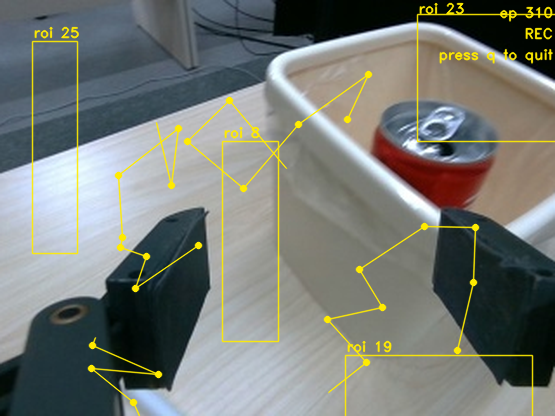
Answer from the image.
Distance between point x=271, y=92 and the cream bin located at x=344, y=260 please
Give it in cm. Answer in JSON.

{"result_cm": 10.3}

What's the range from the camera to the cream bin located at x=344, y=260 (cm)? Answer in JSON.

{"result_cm": 21.8}

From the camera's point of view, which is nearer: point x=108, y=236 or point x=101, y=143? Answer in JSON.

{"result": "point x=108, y=236"}

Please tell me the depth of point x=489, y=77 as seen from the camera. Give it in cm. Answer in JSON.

{"result_cm": 24.6}

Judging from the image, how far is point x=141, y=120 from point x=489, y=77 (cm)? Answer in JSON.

{"result_cm": 138.4}

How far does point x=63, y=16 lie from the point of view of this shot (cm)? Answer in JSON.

{"result_cm": 195.8}

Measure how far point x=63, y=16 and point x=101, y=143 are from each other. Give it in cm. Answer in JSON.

{"result_cm": 203.1}

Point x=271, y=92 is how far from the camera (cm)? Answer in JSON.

{"result_cm": 20.1}

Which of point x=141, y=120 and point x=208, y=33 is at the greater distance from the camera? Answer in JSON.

{"result": "point x=208, y=33"}

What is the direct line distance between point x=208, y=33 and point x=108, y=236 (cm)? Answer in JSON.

{"result_cm": 186.0}

